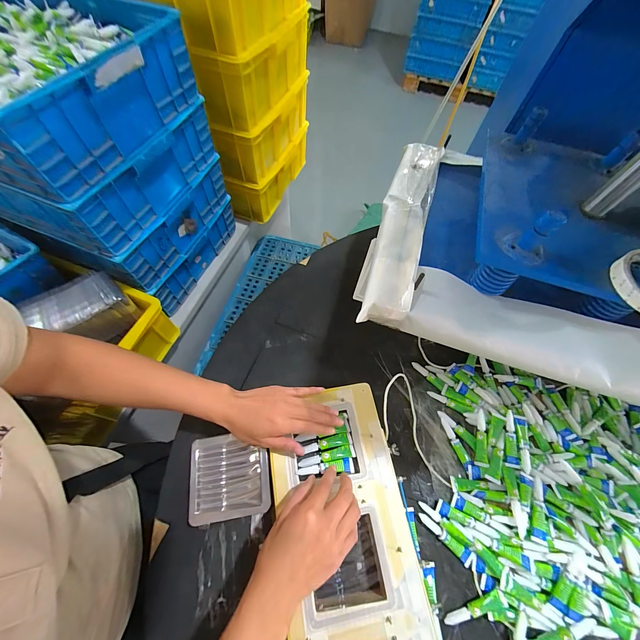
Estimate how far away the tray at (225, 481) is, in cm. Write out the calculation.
Edges: (229, 434), (229, 520)
True size ≈ 12.1 cm
Size in the image = 520 - 434 = 86 px
Focal length ≈ 280 px
Depth = focal length * true size / size in the image = 280 * 12.1 / 86 = 39.4 cm
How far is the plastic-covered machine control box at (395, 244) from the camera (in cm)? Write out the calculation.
Edges: (420, 143), (381, 321)
True size ≈ 30.2 cm
Size in the image = sqrt((420 - 381)^2 + (321 - 143)^2) = 182 px
Depth = focal length * true size / size in the image = 280 * 30.2 / 182 = 46.5 cm
